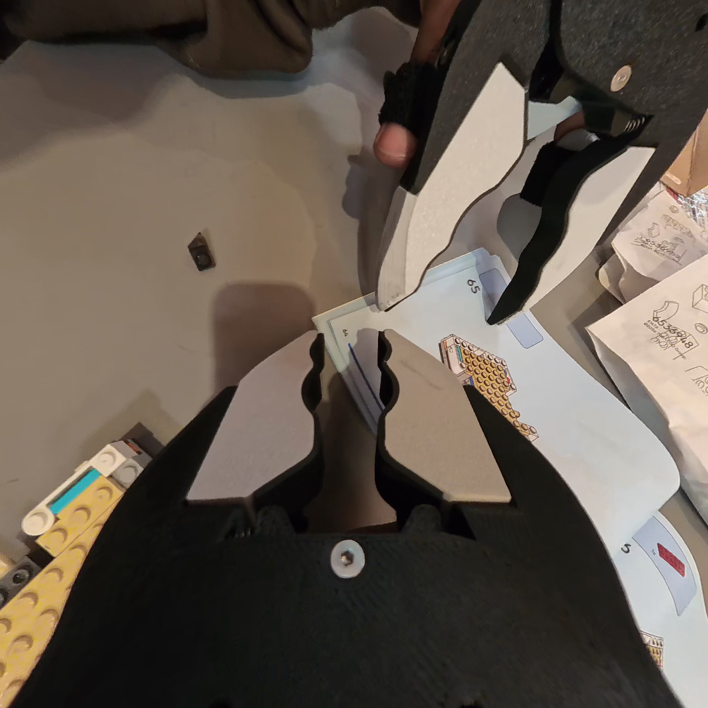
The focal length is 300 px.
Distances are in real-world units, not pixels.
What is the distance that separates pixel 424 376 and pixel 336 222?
0.380 feet

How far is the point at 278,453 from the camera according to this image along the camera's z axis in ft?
0.24

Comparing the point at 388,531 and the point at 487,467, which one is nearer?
the point at 487,467

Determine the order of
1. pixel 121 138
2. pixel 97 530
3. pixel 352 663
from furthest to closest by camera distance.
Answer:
pixel 121 138 → pixel 97 530 → pixel 352 663

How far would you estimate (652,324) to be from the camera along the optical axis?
18.3 cm

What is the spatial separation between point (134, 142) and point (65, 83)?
42mm

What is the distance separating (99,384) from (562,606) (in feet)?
0.53

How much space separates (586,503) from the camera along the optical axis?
0.452 ft

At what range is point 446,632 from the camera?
42 mm

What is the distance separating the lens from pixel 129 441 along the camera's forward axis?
0.12 m

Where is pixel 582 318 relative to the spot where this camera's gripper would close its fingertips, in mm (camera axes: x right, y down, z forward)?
(161, -16, 63)

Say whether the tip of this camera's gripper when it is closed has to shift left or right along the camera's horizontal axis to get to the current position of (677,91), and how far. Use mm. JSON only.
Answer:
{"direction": "right", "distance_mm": 109}

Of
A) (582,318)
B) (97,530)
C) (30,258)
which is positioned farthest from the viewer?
(582,318)

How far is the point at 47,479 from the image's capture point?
4.50 inches

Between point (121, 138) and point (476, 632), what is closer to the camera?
point (476, 632)

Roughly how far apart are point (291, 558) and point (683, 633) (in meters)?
0.25

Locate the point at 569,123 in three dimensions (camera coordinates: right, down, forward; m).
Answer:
(0.096, -0.103, 0.132)

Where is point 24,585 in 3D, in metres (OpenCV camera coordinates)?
(-0.105, 0.074, 0.095)

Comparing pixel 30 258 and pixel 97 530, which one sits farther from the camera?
pixel 30 258

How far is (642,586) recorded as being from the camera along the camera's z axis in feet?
0.50

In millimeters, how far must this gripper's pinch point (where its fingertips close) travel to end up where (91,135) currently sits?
160

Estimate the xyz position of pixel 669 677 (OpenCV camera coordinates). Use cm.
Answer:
(16.7, 17.1, 15.7)

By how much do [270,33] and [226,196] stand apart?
8.4cm

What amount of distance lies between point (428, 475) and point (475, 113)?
0.354ft

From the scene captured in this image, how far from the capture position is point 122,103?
0.15 metres

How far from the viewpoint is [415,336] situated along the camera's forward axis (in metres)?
0.17

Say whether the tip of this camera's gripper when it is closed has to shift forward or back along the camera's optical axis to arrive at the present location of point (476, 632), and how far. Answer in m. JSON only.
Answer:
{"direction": "back", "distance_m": 0.102}
